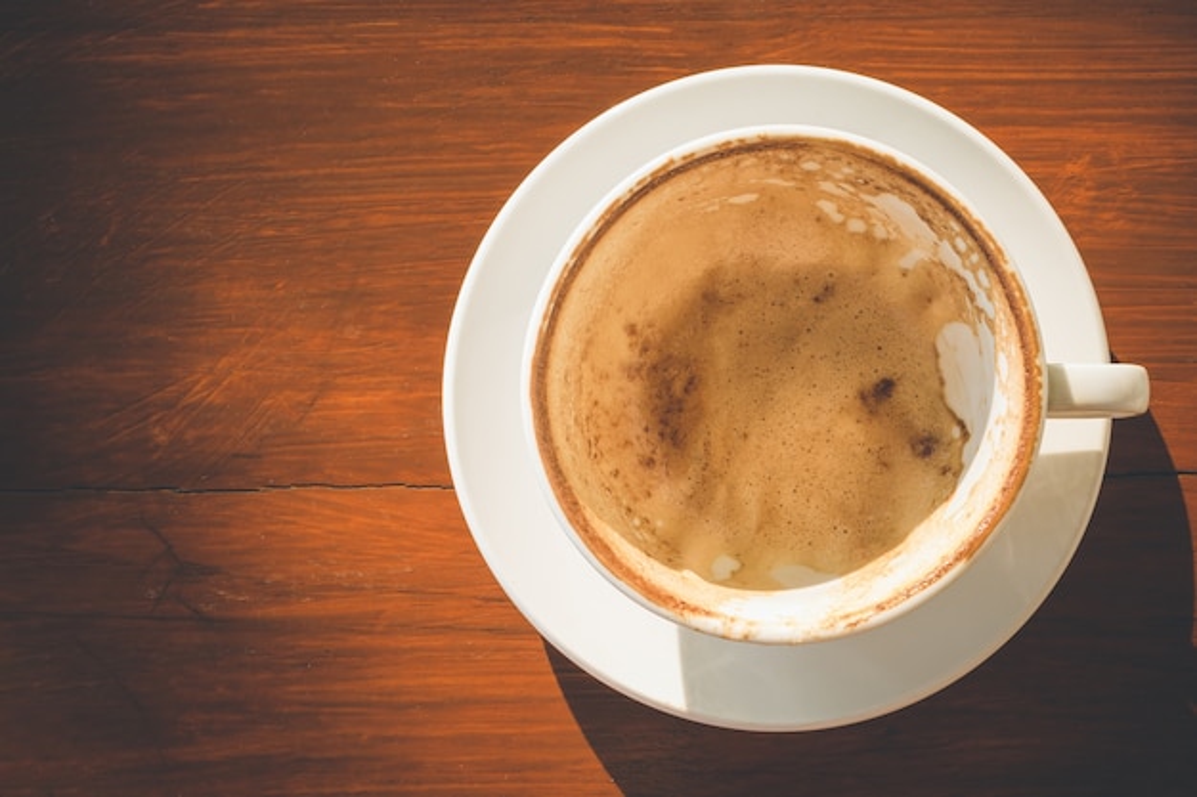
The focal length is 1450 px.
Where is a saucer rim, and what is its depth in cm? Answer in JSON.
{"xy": [616, 123], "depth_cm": 31.6}
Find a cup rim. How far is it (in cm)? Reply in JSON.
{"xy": [861, 614], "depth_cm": 28.5}
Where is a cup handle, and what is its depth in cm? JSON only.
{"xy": [1096, 390], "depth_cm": 28.0}
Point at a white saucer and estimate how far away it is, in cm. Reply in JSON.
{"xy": [610, 612], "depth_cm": 32.2}
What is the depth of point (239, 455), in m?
0.36
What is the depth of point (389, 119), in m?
0.36
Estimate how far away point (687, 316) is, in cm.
34.3
